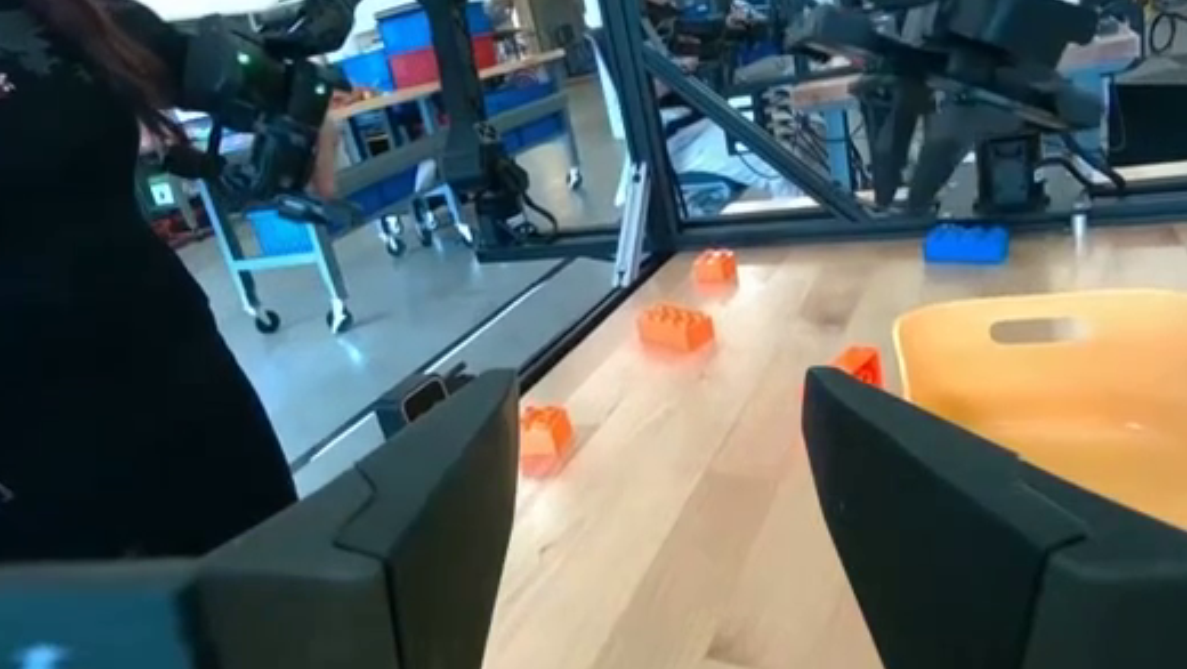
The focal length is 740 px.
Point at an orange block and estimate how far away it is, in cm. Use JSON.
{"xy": [676, 327], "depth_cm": 62.5}
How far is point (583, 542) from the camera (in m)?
0.410
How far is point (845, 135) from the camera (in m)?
2.142
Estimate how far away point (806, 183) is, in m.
0.786
